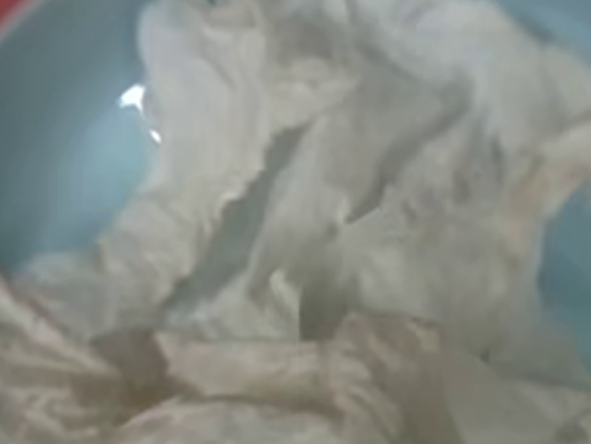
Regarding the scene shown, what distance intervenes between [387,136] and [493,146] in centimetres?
1.8

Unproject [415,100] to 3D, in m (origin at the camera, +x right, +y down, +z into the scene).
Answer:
(0.021, -0.021, 0.129)

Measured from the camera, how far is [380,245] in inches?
5.09

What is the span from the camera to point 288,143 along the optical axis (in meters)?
0.132

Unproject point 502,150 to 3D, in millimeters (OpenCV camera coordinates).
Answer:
(35, -12, 125)

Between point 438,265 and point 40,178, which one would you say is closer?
point 438,265

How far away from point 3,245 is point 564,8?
111 millimetres

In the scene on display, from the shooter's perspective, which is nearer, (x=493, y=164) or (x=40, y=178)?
(x=493, y=164)

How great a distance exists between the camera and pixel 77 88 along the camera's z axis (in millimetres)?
144

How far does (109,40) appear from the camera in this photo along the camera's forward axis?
0.140m

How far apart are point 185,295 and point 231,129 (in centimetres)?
3.1

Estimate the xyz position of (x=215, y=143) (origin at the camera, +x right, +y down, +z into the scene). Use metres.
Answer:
(-0.013, -0.013, 0.136)

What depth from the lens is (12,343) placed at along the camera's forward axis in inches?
5.54

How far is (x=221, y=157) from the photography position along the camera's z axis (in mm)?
136

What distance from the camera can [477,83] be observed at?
0.127 metres

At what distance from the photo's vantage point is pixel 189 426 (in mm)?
129

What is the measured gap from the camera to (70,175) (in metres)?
0.150

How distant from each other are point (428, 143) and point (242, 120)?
3.2cm

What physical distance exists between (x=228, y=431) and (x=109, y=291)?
3.6 cm

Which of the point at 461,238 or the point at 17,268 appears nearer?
the point at 461,238

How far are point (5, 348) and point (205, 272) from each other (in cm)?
3.8
